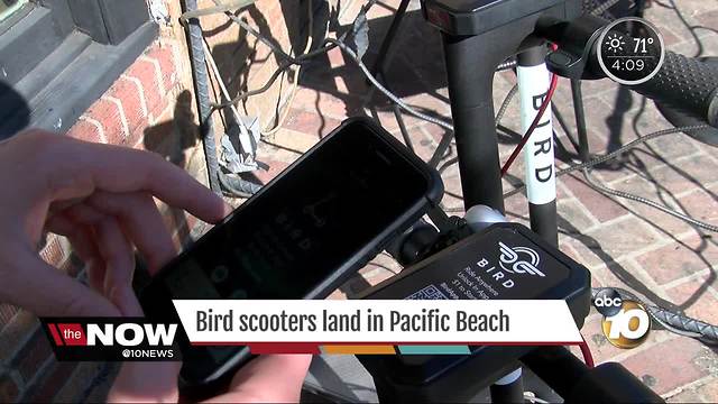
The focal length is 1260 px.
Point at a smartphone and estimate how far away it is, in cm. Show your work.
Location: (300, 232)
Edges: (158, 320), (412, 154)
Span in the image = √((412 − 158)² + (320 − 154)²) = 303 px
True span ≈ 13.5 cm
Distance from the camera = focal length × true span ÷ span in the image = 1260 × 13.5 ÷ 303 = 56.1 cm
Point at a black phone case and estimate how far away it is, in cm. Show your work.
Location: (352, 260)
Edges: (184, 379), (417, 157)
Span in the image = √((417 − 184)² + (379 − 157)²) = 322 px
True span ≈ 13.9 cm
Distance from the camera = focal length × true span ÷ span in the image = 1260 × 13.9 ÷ 322 = 54.4 cm
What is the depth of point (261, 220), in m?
0.569
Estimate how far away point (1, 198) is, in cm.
51.7
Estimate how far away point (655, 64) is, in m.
0.574
